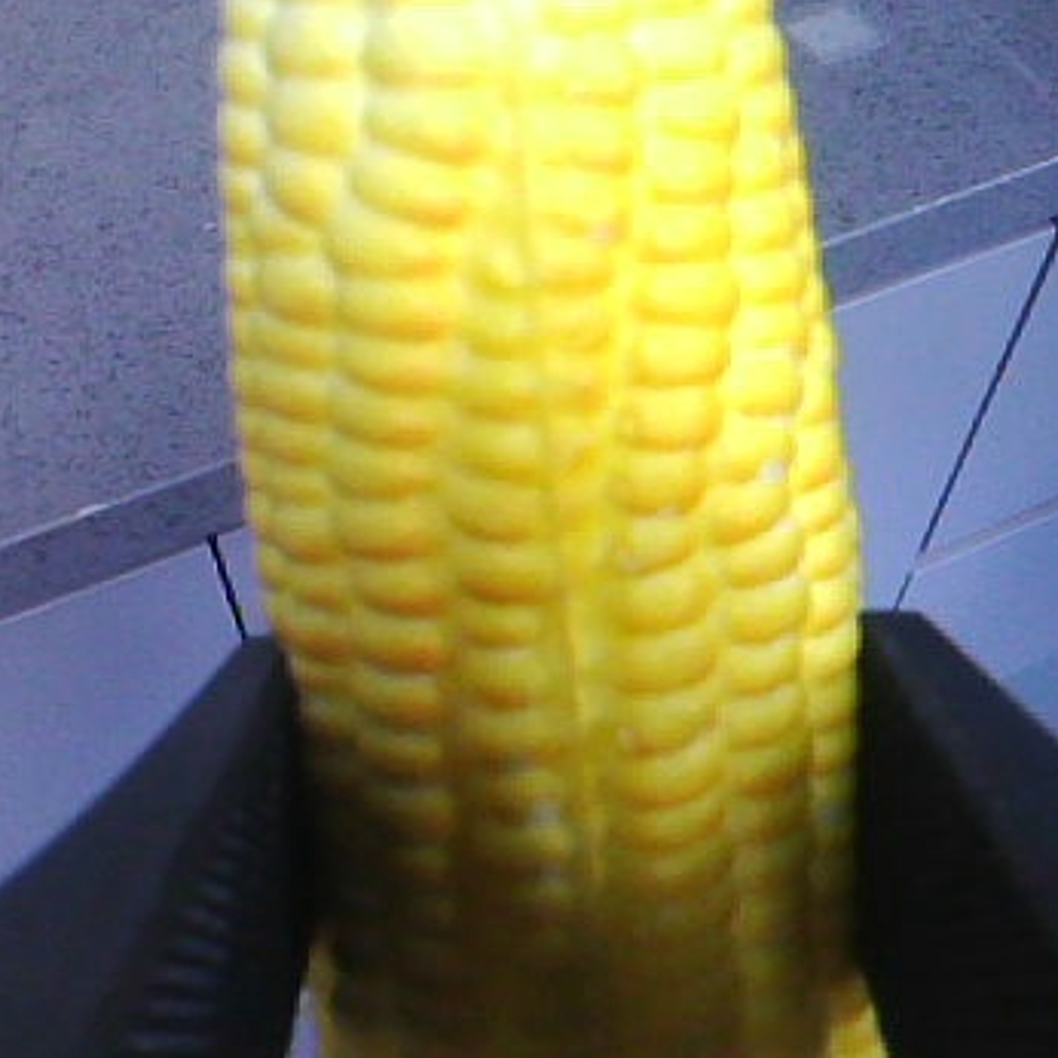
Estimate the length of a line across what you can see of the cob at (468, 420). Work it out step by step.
Physical size ≈ 3.9 cm
Endpoints: (244, 444), (834, 382)
Apparent size = sqrt((834 - 244)^2 + (444 - 382)^2) = 593 px
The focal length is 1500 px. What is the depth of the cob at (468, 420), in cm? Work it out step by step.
Distance from the camera = focal length * physical size / apparent size = 1500 * 3.9 / 593 = 9.9 cm
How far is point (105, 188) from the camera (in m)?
0.571
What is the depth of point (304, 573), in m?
0.098
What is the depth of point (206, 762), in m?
0.093
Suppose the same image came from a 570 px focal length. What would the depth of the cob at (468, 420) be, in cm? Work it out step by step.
Distance from the camera = focal length * physical size / apparent size = 570 * 3.9 / 593 = 3.7 cm
